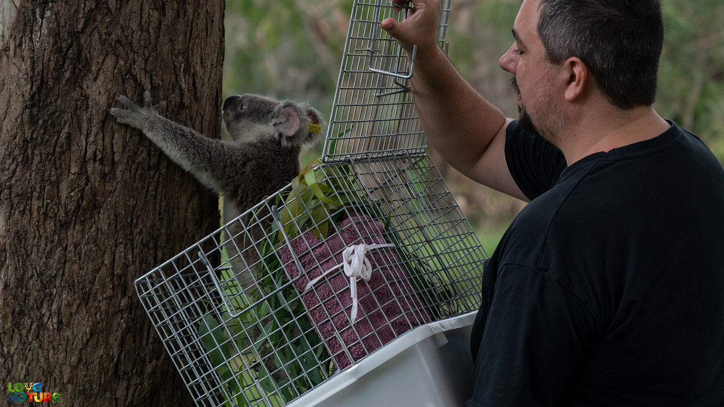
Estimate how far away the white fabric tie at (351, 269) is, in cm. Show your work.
Opposite edges: (393, 244), (351, 324)
Actual size ≈ 14.3 cm
Size in the image = √((393 - 351)² + (324 - 244)²) = 90 px
Focal length ≈ 3010 px
Distance = focal length × actual size / size in the image = 3010 × 14.3 / 90 = 478.3 cm
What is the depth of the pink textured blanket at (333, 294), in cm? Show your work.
Opposite edges: (308, 231), (371, 353)
Actual size ≈ 21.9 cm
Size in the image = √((371 - 308)² + (353 - 231)²) = 137 px
Distance = focal length × actual size / size in the image = 3010 × 21.9 / 137 = 481.2 cm
